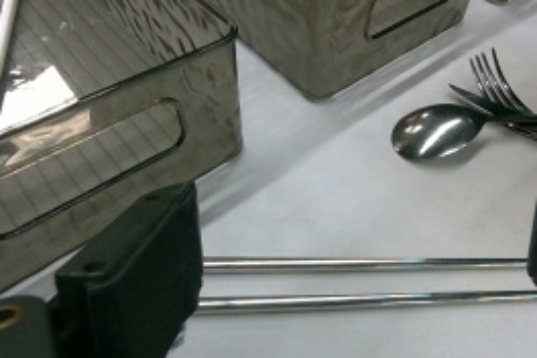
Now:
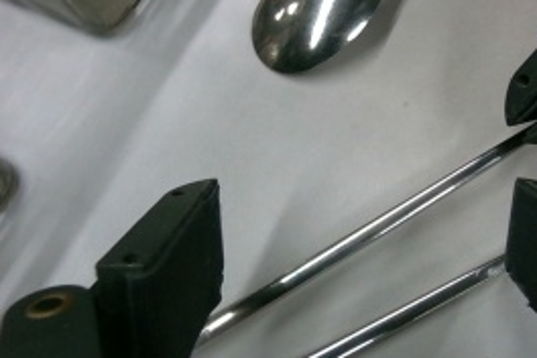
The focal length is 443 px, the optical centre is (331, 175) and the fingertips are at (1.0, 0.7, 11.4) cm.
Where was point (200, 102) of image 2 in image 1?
[352, 153]
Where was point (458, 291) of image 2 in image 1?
[483, 296]
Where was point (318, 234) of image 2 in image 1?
[390, 244]
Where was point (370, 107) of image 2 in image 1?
[445, 192]
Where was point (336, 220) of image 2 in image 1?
[406, 240]
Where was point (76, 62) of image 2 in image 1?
[292, 106]
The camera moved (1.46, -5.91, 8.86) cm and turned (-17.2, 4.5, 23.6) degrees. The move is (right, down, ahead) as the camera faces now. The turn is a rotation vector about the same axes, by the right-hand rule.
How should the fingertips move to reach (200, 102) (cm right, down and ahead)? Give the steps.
In image 1: (352, 153)
Lens distortion: small
With the camera's turn undone = (352, 153) rotated by (17.2, -4.5, -23.6) degrees = (278, 17)
Shift in y = 17 - 102 = -85 px
Pixels from centre = 17 - 175 = -158 px
Depth = (focal length * move down - pixels from centre * move ahead) / shift = (443 * (-5.91) - (-158) * 8.86) / (-85) = (-2618.13 - (-1399.88)) / (-85) = -1218.25 / (-85) = 14.3 cm
Right of the camera = (x - centre x) * depth / focal length = (200 - 331) * 14.3 / 443 = -4.2 cm
Down from the camera = (y - centre y) * depth / focal length = (102 - 175) * 14.3 / 443 = -2.4 cm
From the fingertips = (right, down, depth) - fingertips = (-4.2, -2.4, 14.3) - (1.0, 0.7, 11.4) = (-5.2, -3.1, 2.9) cm
Between the fingers? no
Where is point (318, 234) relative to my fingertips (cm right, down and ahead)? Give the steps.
In image 1: (390, 244)
Lens distortion: small
With the camera's turn undone = (390, 244) rotated by (17.2, -4.5, -23.6) degrees = (351, 91)
Shift in y = 91 - 234 = -143 px
Pixels from centre = 91 - 175 = -84 px
Depth = (focal length * move down - pixels from centre * move ahead) / shift = (443 * (-5.91) - (-84) * 8.86) / (-143) = (-2618.13 - (-744.24)) / (-143) = -1873.89 / (-143) = 13.1 cm
Right of the camera = (x - centre x) * depth / focal length = (318 - 331) * 13.1 / 443 = -0.4 cm
Down from the camera = (y - centre y) * depth / focal length = (234 - 175) * 13.1 / 443 = 1.7 cm
From the fingertips = (right, down, depth) - fingertips = (-0.4, 1.7, 13.1) - (1.0, 0.7, 11.4) = (-1.4, 1.0, 1.7) cm
Between the fingers? maybe
